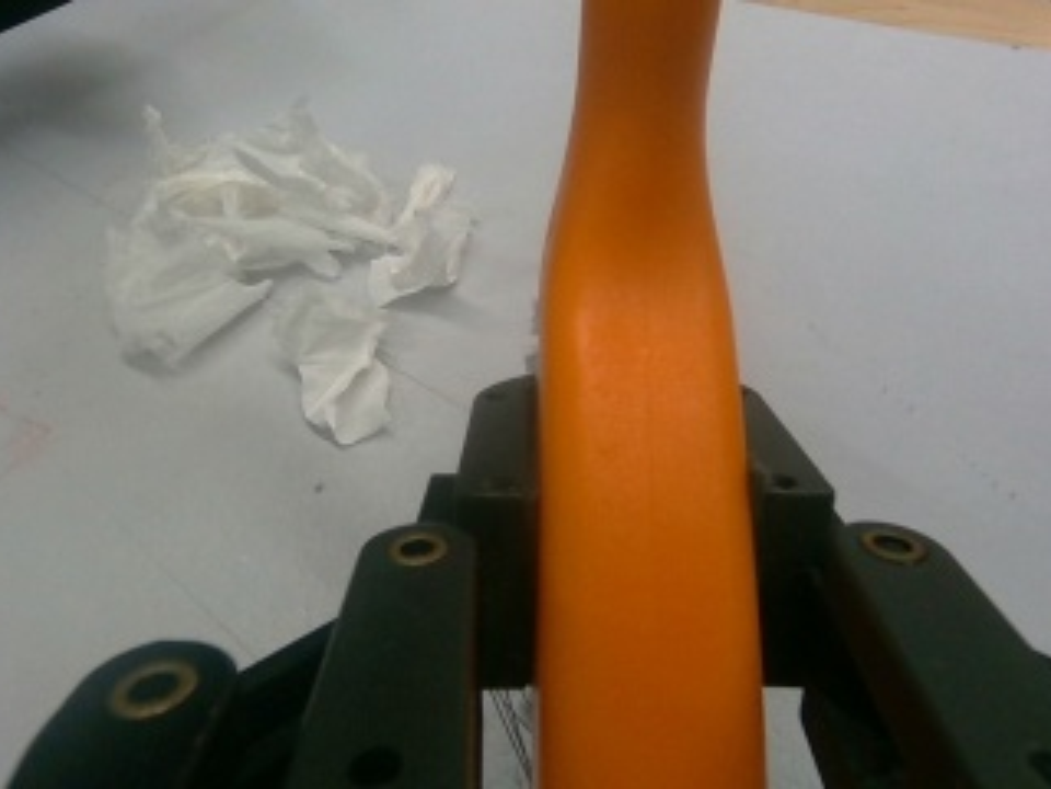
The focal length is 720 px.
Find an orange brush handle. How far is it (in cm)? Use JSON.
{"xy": [648, 576], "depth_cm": 7.3}
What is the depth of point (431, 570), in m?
0.069
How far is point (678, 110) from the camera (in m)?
0.091
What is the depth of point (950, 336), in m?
0.223
